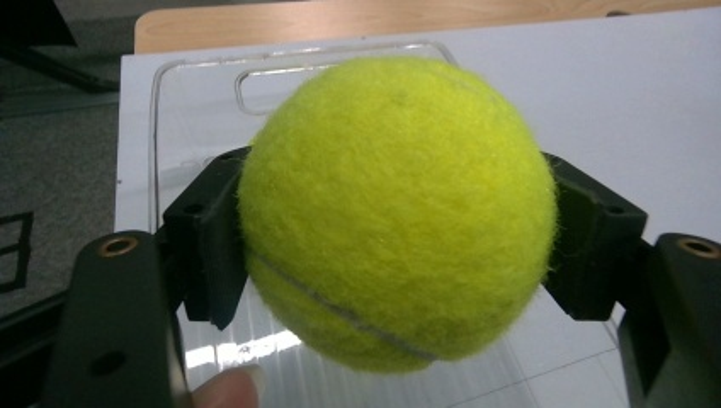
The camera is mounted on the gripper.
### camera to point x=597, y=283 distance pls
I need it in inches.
3.2 in.

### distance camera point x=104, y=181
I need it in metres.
1.012 m.

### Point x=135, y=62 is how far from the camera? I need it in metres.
0.296 m.

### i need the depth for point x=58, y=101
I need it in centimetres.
114.2 cm.

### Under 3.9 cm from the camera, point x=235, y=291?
No.

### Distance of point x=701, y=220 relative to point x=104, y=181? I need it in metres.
1.214 m.

